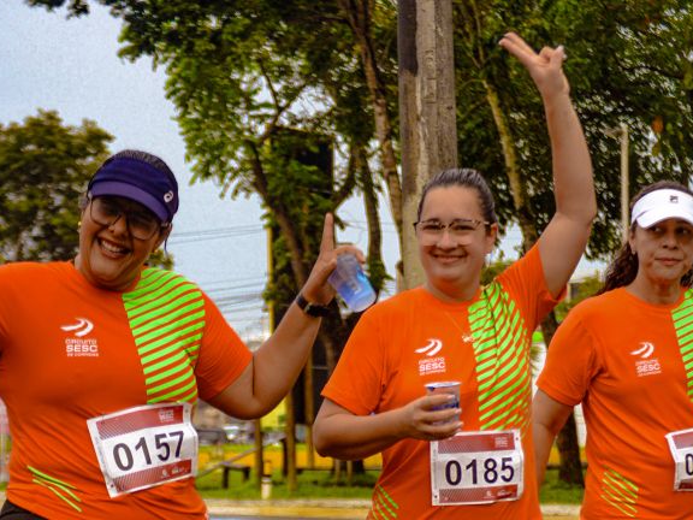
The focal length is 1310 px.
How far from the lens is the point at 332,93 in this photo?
22.1 metres

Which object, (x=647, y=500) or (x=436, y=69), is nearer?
(x=647, y=500)

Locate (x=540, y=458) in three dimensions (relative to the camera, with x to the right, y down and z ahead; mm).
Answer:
(703, 716, 4735)

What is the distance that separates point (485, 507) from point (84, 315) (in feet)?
4.42

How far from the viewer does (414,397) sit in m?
4.00

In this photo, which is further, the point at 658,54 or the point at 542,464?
the point at 658,54

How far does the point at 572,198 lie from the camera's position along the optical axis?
4.27m

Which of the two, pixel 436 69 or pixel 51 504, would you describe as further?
pixel 436 69

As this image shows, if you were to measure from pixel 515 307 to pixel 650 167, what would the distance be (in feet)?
63.2

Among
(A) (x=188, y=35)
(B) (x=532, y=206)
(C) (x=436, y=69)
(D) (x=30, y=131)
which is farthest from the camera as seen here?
(D) (x=30, y=131)

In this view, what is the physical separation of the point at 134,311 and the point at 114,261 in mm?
191

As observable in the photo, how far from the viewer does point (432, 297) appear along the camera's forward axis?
421 cm

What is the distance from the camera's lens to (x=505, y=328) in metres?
4.17

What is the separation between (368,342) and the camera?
13.3ft

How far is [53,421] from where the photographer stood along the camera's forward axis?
3.76 metres

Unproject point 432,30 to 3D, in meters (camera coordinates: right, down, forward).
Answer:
(0.54, -1.43, 8.16)

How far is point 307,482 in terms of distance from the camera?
1070 inches

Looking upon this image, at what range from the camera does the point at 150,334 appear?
157 inches

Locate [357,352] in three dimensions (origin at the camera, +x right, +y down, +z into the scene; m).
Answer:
(0.04, 0.28, 4.05)

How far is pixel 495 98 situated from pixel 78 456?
16.3 metres

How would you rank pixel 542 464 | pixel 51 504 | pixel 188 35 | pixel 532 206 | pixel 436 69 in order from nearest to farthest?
pixel 51 504 < pixel 542 464 < pixel 436 69 < pixel 188 35 < pixel 532 206

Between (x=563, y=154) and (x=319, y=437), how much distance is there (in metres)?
1.21

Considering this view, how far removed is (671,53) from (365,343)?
17.0 meters
